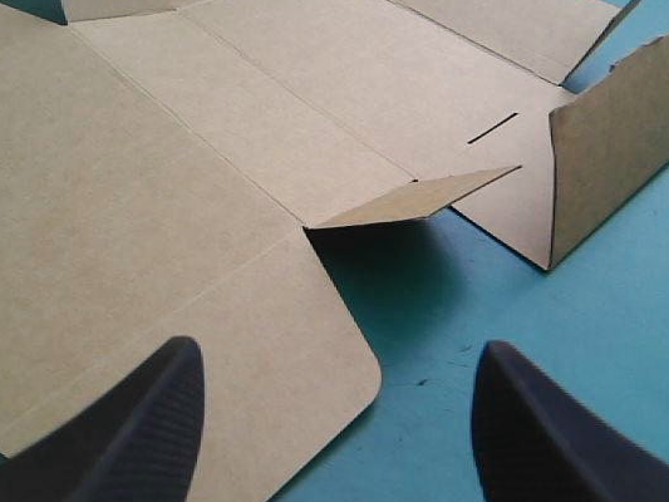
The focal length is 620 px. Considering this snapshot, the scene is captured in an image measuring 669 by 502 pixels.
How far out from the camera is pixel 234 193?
38.4 cm

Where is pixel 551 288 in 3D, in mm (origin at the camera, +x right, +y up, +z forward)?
(124, -21, 359)

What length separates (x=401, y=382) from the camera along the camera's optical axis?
1.011 ft

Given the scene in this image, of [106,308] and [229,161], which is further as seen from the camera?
[229,161]

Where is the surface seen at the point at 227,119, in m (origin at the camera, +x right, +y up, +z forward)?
(-0.075, 0.093, 0.434)

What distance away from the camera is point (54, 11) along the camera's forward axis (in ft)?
1.62

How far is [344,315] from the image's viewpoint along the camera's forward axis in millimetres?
330

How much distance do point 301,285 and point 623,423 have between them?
6.79 inches

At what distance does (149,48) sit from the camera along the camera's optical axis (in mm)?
485

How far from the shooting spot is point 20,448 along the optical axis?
0.878ft

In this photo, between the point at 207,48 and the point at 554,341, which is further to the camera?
the point at 207,48

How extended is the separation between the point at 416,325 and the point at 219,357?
104mm

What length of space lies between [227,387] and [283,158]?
17.1cm

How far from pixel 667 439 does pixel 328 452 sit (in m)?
0.16

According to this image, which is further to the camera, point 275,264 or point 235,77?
point 235,77

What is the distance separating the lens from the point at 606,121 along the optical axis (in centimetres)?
35.4

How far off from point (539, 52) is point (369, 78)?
6.54 inches

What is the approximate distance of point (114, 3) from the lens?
0.51 m

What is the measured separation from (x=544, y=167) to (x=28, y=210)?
1.092ft

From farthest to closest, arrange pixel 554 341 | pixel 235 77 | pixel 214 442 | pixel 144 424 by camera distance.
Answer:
pixel 235 77 > pixel 554 341 > pixel 214 442 > pixel 144 424

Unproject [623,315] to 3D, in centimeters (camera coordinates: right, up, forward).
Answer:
(16.1, -3.6, 35.0)

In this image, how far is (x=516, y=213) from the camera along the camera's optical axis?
0.40m

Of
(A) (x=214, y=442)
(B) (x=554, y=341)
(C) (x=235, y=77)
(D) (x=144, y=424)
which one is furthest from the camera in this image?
(C) (x=235, y=77)
